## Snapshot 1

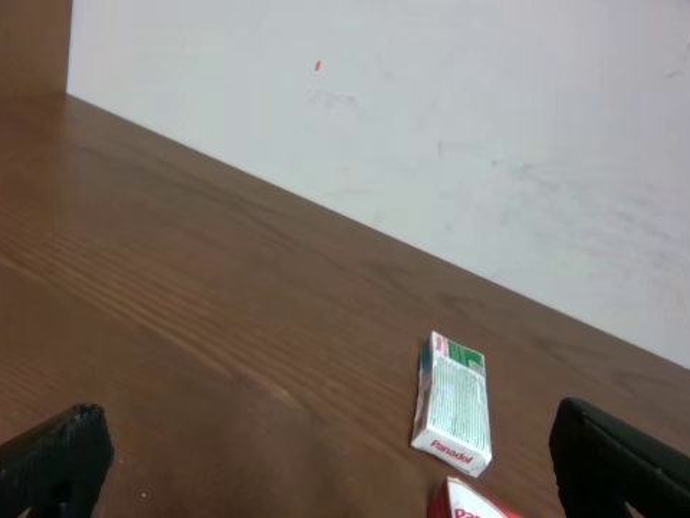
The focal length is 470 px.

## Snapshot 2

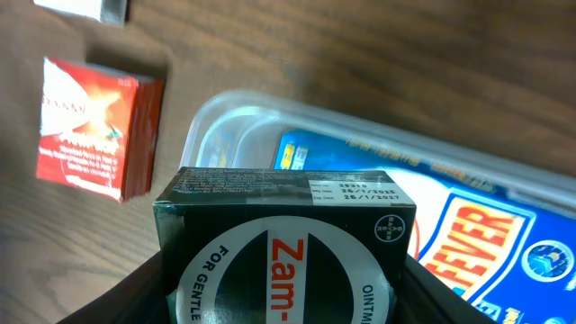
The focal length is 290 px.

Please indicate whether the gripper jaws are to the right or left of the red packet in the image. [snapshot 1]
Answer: Left
